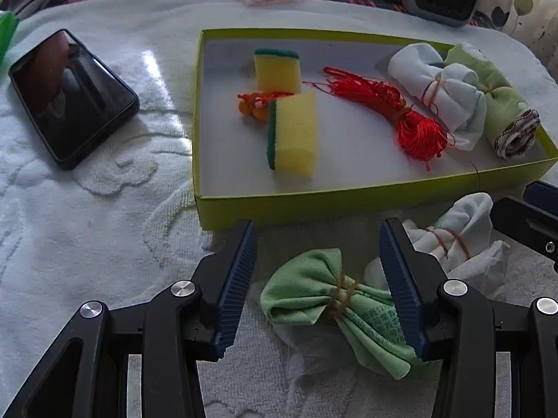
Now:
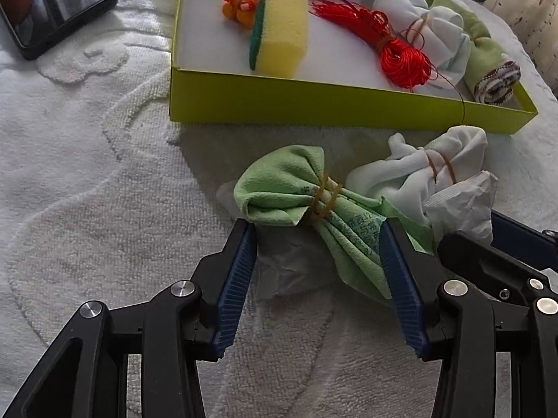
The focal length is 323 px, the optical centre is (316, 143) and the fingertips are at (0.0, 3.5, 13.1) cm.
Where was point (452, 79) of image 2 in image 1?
[470, 140]
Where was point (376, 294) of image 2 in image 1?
[388, 374]
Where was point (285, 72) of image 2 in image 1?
[302, 170]
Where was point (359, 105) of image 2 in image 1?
[373, 199]
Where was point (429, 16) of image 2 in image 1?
[443, 77]
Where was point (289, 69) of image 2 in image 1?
[306, 166]
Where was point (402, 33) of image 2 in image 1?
[418, 97]
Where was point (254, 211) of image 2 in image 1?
[277, 313]
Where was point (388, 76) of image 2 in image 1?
[405, 151]
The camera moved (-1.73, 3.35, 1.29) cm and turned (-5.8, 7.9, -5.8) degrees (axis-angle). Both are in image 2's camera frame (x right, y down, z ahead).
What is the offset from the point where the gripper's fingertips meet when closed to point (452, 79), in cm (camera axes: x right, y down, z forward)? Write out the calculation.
In image 1: (470, 140)
Lens distortion: too large to triangulate
Depth by eye ≈ 22.7 cm
Right of the camera ≈ 10.4 cm
Down from the camera ≈ -4.9 cm
From the fingertips = (right, down, depth) - fingertips = (10.4, -4.9, 22.7) - (0.0, 3.5, 13.1) = (10.4, -8.4, 9.6) cm
Would the fingertips close on that exact spot? no
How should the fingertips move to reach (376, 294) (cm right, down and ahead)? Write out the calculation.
In image 1: (388, 374)
Lens distortion: too large to triangulate
Depth by eye ≈ 11.9 cm
Right of the camera ≈ 2.4 cm
Down from the camera ≈ 6.1 cm
From the fingertips = (right, down, depth) - fingertips = (2.4, 6.1, 11.9) - (0.0, 3.5, 13.1) = (2.4, 2.6, -1.2) cm
Would the fingertips close on that exact spot? no
